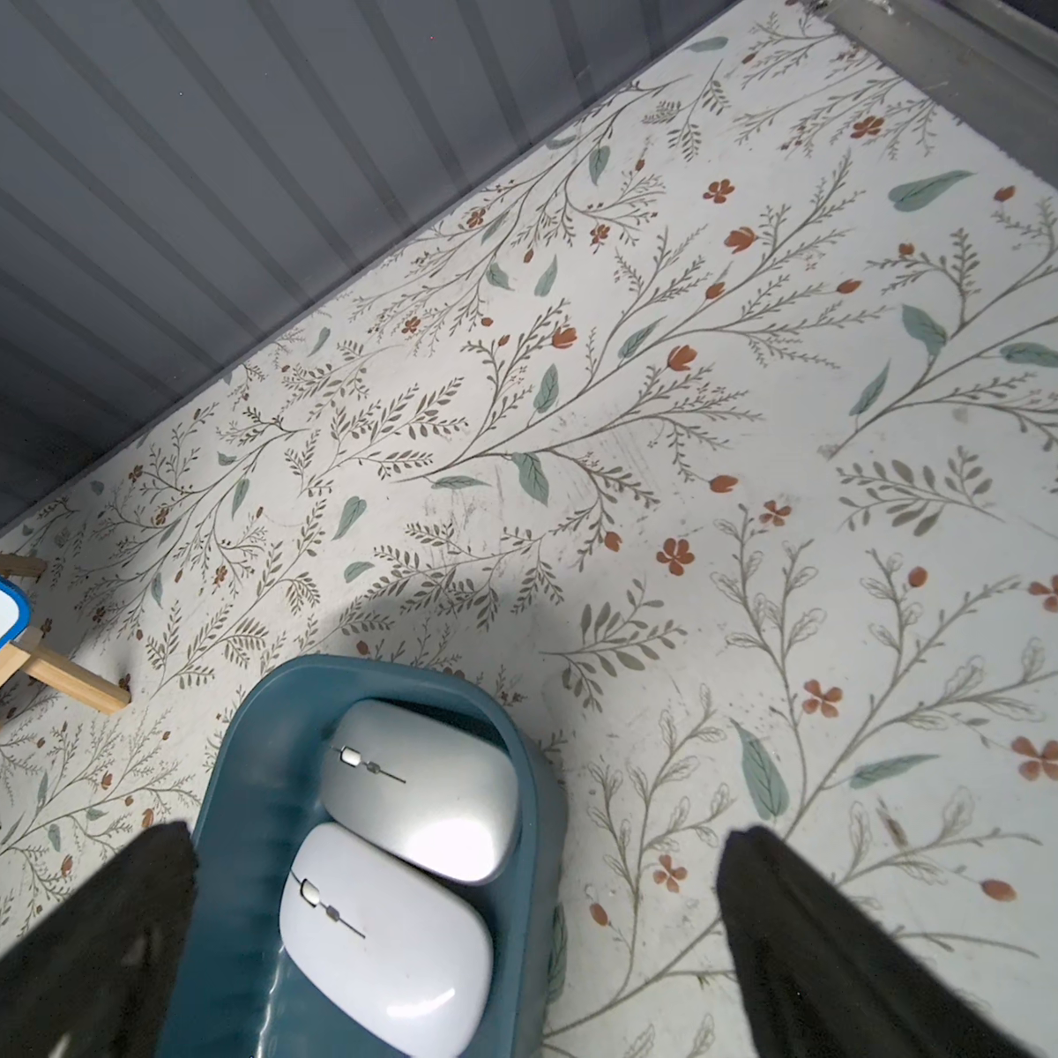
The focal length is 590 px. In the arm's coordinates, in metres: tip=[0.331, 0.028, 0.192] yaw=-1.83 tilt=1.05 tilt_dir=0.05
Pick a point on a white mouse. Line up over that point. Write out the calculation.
White mouse: at (384, 938)
Where the gripper would land: (679, 869)
Gap right in the image ≈ -0.120 m
Gap up in the image ≈ -0.025 m
Image right, in the arm's axes = (cos(yaw), sin(yaw)) = (cos(-1.83), sin(-1.83)) = (-0.256, -0.967)
Image up, in the arm's axes = (-sin(yaw), cos(yaw)) = (0.967, -0.256)
Move = gap right × image right + gap up × image up = -0.120 × (-0.256, -0.967) + (-0.025) × (0.967, -0.256) = (0.007, 0.122) m
New position = tip + move = (0.331, 0.028) + (0.007, 0.122) = (0.338, 0.150) m
Length of the move = √(0.007² + 0.122²) = 0.122 m
Lined up already (within 0.02 m)? 0.122 ≥ 0.02, so no
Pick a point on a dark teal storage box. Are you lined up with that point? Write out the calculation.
Dark teal storage box: at (249, 1008)
Where the gripper would land: (679, 869)
Gap right in the image ≈ -0.212 m
Gap up in the image ≈ -0.056 m
Image right, in the arm's axes = (cos(yaw), sin(yaw)) = (cos(-1.83), sin(-1.83)) = (-0.256, -0.967)
Image up, in the arm's axes = (-sin(yaw), cos(yaw)) = (0.967, -0.256)
Move = gap right × image right + gap up × image up = -0.212 × (-0.256, -0.967) + (-0.056) × (0.967, -0.256) = (0.000, 0.219) m
New position = tip + move = (0.331, 0.028) + (0.000, 0.219) = (0.331, 0.247) m
Length of the move = √(0.000² + 0.219²) = 0.219 m
Lined up (within 0.02 m)? 0.219 ≥ 0.02, so no
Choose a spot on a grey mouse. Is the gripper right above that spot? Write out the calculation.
Grey mouse: at (420, 787)
Where the gripper would land: (679, 869)
Gap right in the image ≈ -0.104 m
Gap up in the image ≈ 0.030 m
Image right, in the arm's axes = (cos(yaw), sin(yaw)) = (cos(-1.83), sin(-1.83)) = (-0.256, -0.967)
Image up, in the arm's axes = (-sin(yaw), cos(yaw)) = (0.967, -0.256)
Move = gap right × image right + gap up × image up = -0.104 × (-0.256, -0.967) + 0.030 × (0.967, -0.256) = (0.056, 0.093) m
New position = tip + move = (0.331, 0.028) + (0.056, 0.093) = (0.387, 0.121) m
Length of the move = √(0.056² + 0.093²) = 0.109 m
Lined up (within 0.02 m)? 0.109 ≥ 0.02, so no
